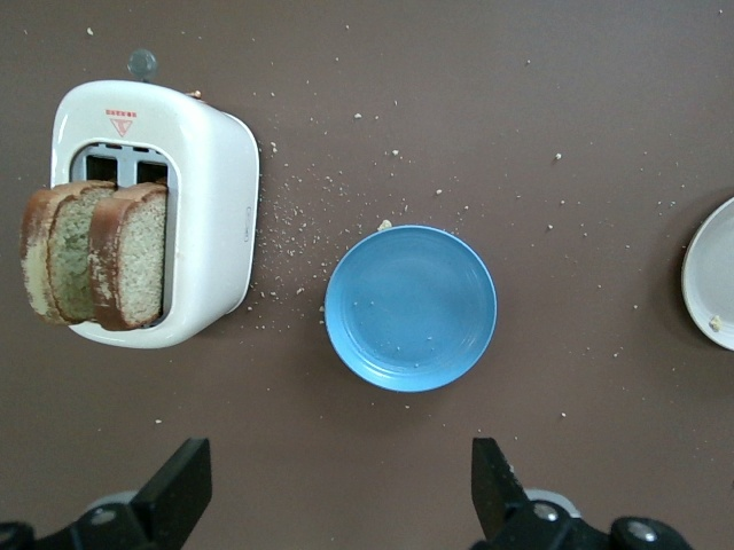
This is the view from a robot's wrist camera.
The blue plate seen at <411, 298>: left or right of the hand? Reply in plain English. For the blue plate, it's right.
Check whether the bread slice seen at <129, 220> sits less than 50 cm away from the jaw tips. yep
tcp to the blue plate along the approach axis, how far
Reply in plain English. 36.5 cm more.
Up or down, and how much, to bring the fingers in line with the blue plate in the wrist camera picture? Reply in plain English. Should be 0.8 cm up.
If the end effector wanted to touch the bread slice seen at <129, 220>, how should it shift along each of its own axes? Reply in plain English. Go 15.8 cm left, 9.1 cm up and 15.0 cm forward.
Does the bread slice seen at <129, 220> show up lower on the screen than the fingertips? Nope.
